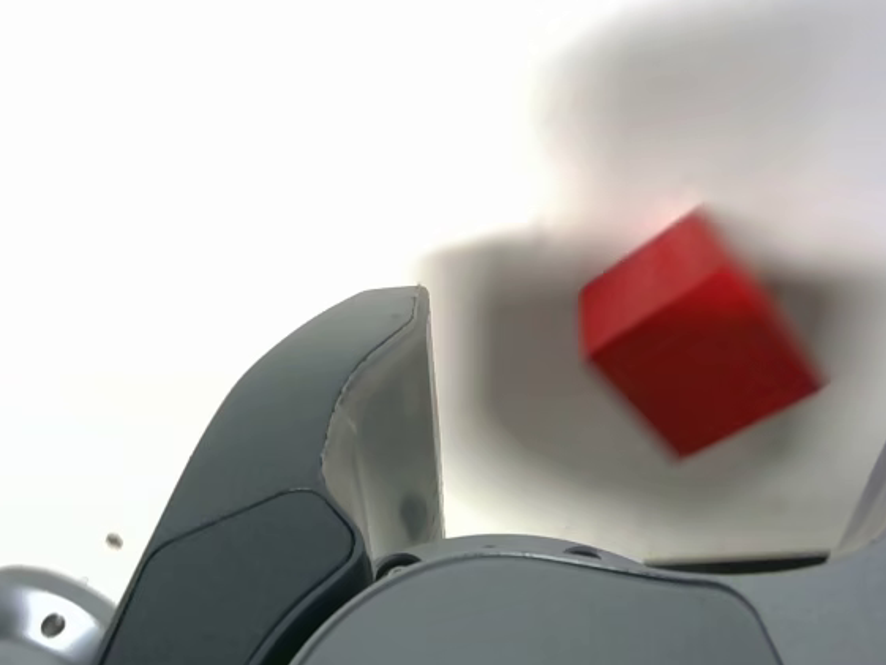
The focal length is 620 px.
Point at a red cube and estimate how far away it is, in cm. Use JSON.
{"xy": [695, 354], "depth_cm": 14.3}
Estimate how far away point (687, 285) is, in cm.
13.7
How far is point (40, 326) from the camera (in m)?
0.232
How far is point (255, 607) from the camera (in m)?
0.063
